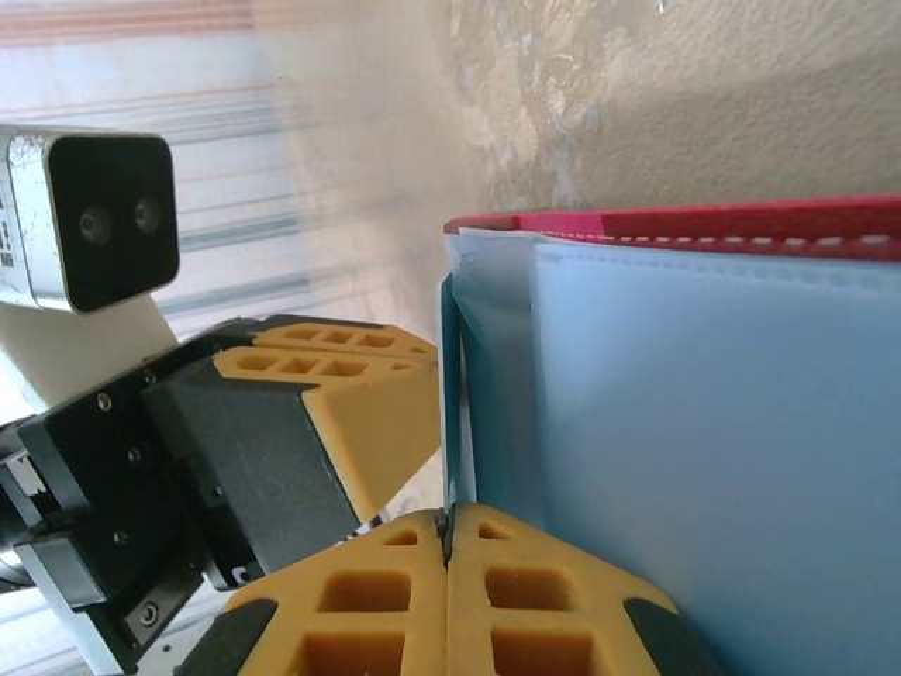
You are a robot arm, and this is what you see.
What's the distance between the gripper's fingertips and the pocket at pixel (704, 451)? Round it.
5 cm
